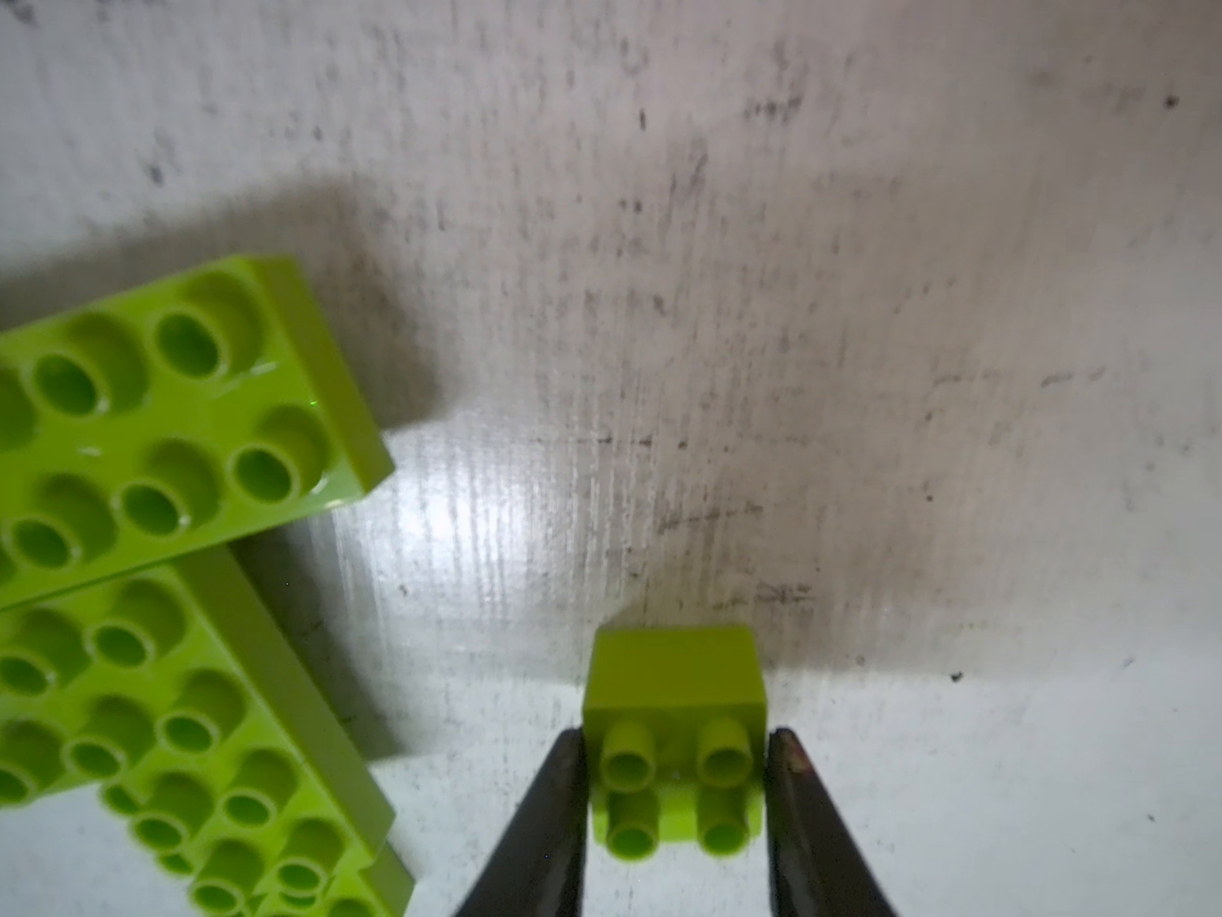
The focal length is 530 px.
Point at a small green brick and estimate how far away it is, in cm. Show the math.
Pixel: (676, 699)
Edge pixels: (586, 745), (764, 741)
Size in pixels = √((764 - 586)² + (745 - 741)²) = 178 px
Actual size ≈ 3.0 cm
Depth = focal length · actual size / size in pixels = 530 · 3.0 / 178 = 8.9 cm
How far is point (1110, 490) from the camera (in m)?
0.109
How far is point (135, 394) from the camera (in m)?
0.067
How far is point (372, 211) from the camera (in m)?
0.084
